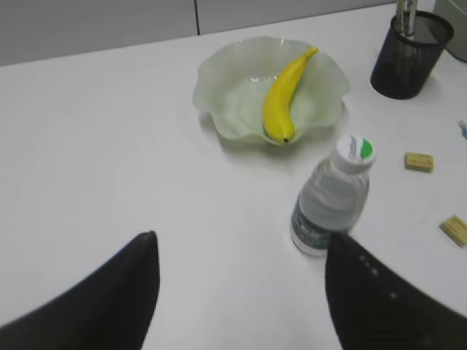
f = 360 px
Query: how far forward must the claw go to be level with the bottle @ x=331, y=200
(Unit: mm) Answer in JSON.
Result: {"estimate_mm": 176}
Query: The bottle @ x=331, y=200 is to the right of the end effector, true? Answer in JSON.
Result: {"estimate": true}
